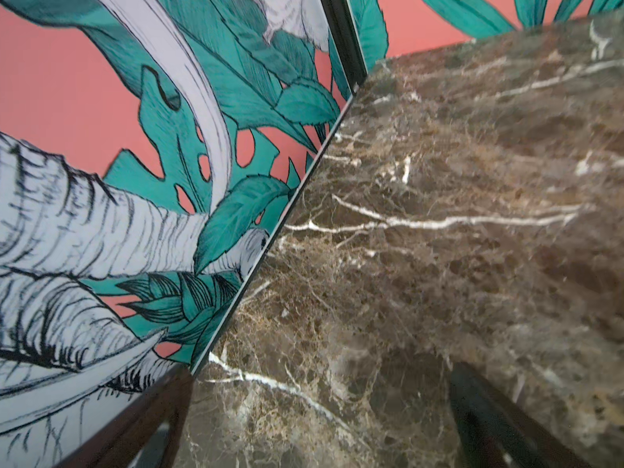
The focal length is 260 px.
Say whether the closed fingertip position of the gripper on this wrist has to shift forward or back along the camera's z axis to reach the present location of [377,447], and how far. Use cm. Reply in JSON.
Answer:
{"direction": "forward", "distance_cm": 8.9}

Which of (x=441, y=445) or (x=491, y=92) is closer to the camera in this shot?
(x=441, y=445)

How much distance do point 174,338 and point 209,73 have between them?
29.1 centimetres

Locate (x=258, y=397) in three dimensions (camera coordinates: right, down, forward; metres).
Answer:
(-0.048, 0.137, 0.241)

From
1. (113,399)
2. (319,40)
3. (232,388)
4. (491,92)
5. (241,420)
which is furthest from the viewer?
(319,40)

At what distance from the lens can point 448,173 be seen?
10.86 inches

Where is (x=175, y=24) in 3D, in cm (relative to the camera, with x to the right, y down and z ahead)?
(-13.7, -19.7, 26.1)

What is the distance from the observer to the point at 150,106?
256mm

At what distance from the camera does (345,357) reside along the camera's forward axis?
226mm

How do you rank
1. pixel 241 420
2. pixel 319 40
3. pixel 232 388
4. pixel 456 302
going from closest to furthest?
pixel 456 302, pixel 241 420, pixel 232 388, pixel 319 40

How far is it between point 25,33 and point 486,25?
511mm

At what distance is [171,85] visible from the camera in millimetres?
268

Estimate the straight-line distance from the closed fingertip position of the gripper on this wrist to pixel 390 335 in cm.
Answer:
14.2

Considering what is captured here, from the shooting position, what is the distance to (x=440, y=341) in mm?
200

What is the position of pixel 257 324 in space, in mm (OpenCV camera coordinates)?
(-57, 89, 283)

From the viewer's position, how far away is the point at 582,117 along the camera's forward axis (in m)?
0.242

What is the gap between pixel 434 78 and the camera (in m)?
0.369

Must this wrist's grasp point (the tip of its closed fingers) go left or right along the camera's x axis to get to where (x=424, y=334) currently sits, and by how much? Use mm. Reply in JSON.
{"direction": "right", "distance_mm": 88}

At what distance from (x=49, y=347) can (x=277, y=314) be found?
19.3cm

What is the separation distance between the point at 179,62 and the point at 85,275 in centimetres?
21.3

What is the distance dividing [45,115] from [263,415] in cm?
28.3

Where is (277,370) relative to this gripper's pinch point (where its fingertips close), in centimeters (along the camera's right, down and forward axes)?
(-3.3, 6.8, 15.1)

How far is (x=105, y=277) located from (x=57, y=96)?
0.480 feet

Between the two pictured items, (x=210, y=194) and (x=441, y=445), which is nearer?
(x=441, y=445)

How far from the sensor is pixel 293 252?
314mm

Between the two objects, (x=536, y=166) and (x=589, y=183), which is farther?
(x=536, y=166)

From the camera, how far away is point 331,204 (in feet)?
1.080
